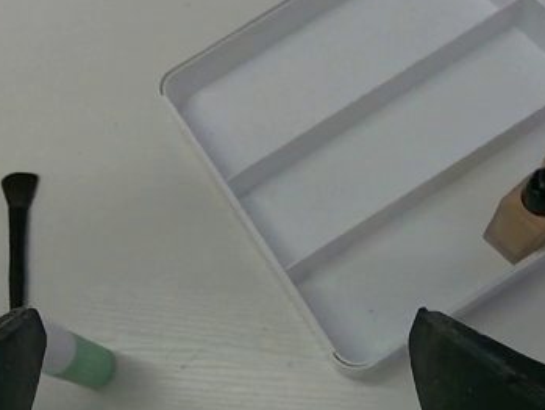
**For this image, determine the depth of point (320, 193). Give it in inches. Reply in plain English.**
The z-distance from the camera to point (320, 193) is 18.1 inches.

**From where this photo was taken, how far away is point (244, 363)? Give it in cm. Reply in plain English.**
The z-distance from the camera to point (244, 363) is 42.2 centimetres.

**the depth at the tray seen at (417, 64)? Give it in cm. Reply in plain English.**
The camera is separated from the tray seen at (417, 64) by 47.2 centimetres.

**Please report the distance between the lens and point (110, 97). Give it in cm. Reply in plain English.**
In camera coordinates, point (110, 97) has a depth of 52.3 centimetres.

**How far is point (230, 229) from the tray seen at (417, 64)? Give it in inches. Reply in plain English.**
A string stretched from point (230, 229) to the tray seen at (417, 64) would measure 7.3 inches.

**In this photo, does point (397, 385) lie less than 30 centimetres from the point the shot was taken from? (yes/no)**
No

